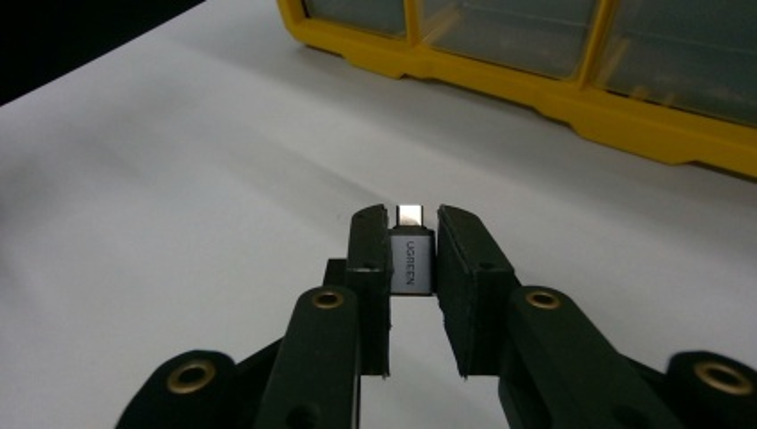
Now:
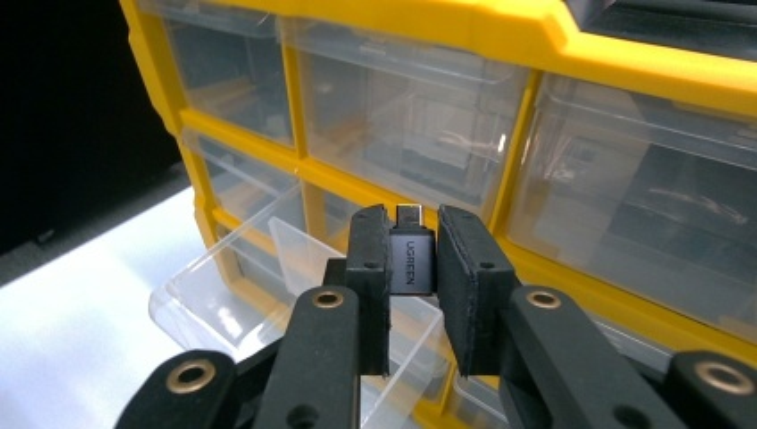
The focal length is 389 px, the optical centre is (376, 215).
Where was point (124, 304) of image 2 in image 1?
[185, 69]
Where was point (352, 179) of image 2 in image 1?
out of view
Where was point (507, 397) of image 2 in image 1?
on the gripper
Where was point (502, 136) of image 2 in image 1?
out of view
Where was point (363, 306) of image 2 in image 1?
on the gripper
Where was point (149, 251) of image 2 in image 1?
[205, 30]
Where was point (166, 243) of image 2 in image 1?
[223, 22]
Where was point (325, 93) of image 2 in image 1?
out of view
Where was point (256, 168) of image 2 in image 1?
out of view
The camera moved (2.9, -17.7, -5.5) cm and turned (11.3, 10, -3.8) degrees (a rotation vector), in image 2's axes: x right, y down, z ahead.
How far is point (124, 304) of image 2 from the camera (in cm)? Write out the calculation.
In image 1: (185, 69)
Lens distortion: small
Without the rotation = (185, 69) rotated by (-11.3, -10, 3.8) degrees = (115, 126)
Shift in y = 126 - 304 = -178 px
Pixels from centre = 126 - 215 = -89 px
Depth = (focal length × move down - pixels from centre × move ahead) / shift = (389 × (-17.7) - (-89) × (-5.5)) / (-178) = (-6885.3 - 489.5) / (-178) = -7374.8 / (-178) = 41.4 cm
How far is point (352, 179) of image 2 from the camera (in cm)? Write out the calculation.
In image 1: out of view, so can't triangulate
Estimated depth ≈ 22.0 cm
